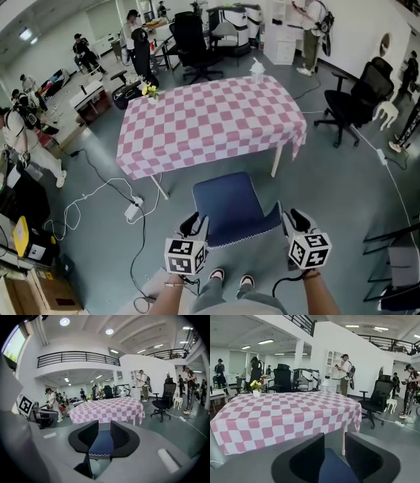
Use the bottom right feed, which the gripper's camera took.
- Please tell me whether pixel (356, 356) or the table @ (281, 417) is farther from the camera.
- pixel (356, 356)
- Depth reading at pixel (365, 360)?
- 2.77m
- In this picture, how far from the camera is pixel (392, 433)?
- 1.27m
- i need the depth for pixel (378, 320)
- 2.99m
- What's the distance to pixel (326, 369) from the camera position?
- 3.18m
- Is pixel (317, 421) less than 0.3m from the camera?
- no
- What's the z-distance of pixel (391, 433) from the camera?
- 1.27m
